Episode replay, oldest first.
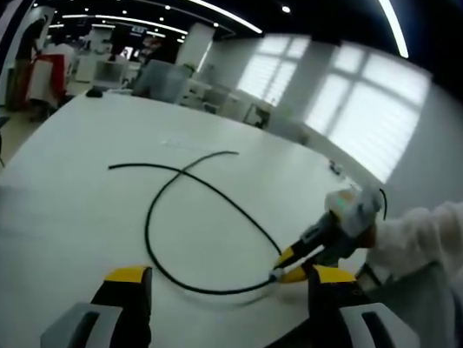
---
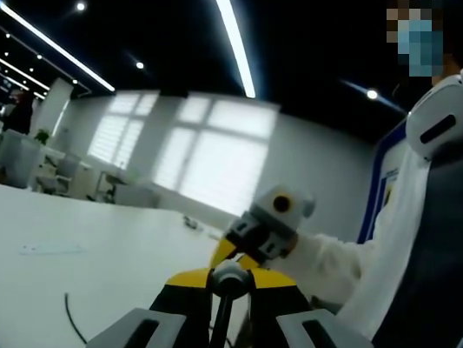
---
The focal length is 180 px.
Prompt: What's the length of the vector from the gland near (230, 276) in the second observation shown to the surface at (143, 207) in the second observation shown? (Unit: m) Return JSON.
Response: {"estimate_m": 1.8}

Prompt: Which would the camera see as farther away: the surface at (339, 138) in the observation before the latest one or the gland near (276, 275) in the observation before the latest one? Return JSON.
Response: {"estimate": "surface at (339, 138) in the observation before the latest one"}

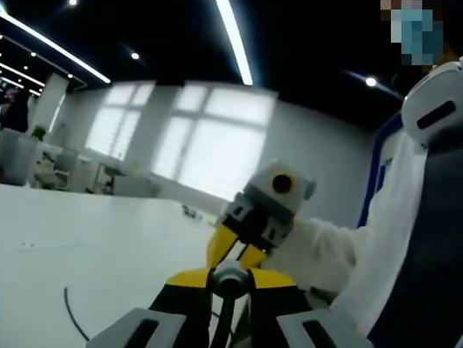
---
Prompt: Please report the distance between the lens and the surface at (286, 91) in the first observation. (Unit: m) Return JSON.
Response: {"estimate_m": 2.9}

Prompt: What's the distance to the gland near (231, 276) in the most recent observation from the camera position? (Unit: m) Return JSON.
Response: {"estimate_m": 0.1}

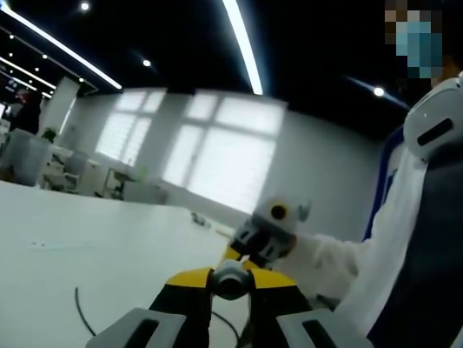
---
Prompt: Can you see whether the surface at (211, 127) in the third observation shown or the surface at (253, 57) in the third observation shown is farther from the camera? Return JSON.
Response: {"estimate": "surface at (211, 127) in the third observation shown"}

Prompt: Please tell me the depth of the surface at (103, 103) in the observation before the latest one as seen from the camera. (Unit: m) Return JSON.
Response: {"estimate_m": 3.2}

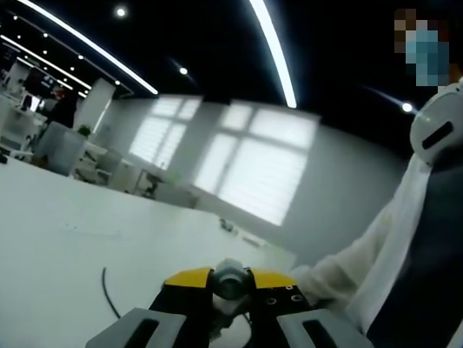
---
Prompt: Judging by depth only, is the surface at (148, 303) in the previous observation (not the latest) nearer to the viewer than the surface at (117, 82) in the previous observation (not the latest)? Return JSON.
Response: {"estimate": true}

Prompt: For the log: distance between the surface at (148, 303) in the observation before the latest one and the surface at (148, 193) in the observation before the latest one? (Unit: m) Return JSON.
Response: {"estimate_m": 1.5}

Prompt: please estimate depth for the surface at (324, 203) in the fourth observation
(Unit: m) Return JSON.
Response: {"estimate_m": 2.1}

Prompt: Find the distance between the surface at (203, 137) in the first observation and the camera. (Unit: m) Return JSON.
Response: {"estimate_m": 0.7}

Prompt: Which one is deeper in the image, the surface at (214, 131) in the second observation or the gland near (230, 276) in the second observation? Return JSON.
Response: {"estimate": "surface at (214, 131) in the second observation"}

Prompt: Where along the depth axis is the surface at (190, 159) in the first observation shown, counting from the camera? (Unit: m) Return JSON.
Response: {"estimate_m": 0.5}

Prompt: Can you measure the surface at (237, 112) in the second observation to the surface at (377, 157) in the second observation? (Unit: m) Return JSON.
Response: {"estimate_m": 2.1}

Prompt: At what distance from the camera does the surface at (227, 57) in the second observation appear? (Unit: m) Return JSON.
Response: {"estimate_m": 2.2}

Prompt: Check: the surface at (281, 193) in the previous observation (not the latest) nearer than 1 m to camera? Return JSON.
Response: {"estimate": false}

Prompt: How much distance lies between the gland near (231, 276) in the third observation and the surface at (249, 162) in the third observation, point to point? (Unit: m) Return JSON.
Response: {"estimate_m": 2.4}

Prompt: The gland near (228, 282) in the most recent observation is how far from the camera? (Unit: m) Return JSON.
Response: {"estimate_m": 0.1}

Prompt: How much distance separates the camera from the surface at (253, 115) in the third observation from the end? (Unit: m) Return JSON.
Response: {"estimate_m": 2.5}

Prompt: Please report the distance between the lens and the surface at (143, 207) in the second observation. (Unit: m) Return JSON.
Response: {"estimate_m": 1.7}

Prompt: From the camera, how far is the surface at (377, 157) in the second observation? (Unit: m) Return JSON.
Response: {"estimate_m": 1.9}

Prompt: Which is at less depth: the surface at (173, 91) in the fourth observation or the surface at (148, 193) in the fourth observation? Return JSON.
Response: {"estimate": "surface at (148, 193) in the fourth observation"}

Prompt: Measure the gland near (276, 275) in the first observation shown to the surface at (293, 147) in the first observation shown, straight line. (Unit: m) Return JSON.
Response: {"estimate_m": 1.3}

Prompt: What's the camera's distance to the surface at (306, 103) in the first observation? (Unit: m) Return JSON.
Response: {"estimate_m": 2.6}

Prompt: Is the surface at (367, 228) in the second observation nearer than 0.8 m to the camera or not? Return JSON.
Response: {"estimate": false}

